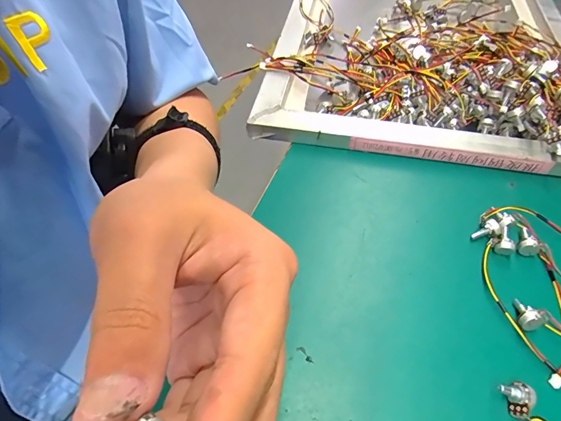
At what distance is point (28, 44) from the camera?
174mm

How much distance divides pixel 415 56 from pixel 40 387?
1.612 feet

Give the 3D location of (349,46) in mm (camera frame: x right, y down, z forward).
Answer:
(98, -227, 493)

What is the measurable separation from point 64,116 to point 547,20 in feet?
2.22

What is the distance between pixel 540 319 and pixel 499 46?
0.35 m

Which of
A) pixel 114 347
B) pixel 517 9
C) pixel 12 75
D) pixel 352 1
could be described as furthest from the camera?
pixel 352 1

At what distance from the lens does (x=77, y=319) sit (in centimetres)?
26.2

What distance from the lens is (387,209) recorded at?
1.105 ft

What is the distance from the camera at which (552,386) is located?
0.762 feet

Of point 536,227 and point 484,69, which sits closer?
point 536,227

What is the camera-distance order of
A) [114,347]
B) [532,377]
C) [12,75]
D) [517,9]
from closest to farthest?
[114,347], [12,75], [532,377], [517,9]

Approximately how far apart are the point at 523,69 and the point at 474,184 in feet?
0.54

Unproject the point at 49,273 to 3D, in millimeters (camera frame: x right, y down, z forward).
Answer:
(-137, 38, 234)

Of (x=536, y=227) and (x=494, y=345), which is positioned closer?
(x=494, y=345)

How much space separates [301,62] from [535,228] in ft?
1.01

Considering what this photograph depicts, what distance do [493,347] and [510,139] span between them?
0.22 metres

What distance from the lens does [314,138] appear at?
37.6 cm

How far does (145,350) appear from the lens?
3.96 inches

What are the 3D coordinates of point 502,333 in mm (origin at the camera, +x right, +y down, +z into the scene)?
(172, 95, 256)

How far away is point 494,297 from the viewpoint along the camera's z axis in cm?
26.6

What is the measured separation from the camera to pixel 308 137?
377mm

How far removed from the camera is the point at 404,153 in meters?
0.36

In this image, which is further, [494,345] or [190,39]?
[190,39]
